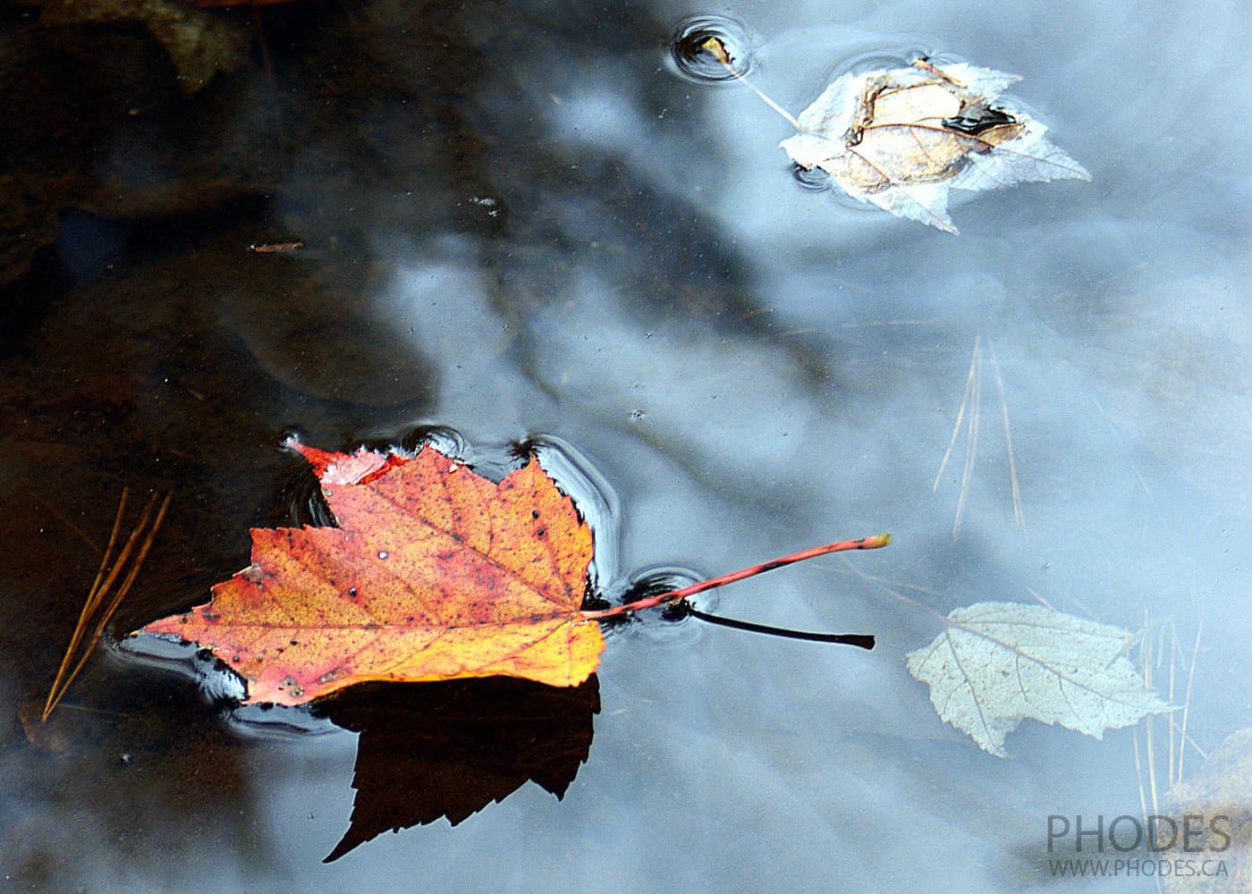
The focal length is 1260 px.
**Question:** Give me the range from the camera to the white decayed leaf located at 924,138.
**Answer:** 0.261 m

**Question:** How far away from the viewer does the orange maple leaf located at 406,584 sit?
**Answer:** 0.192 m

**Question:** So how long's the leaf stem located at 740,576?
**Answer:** 0.051 m

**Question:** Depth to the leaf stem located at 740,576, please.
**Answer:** 0.207 m

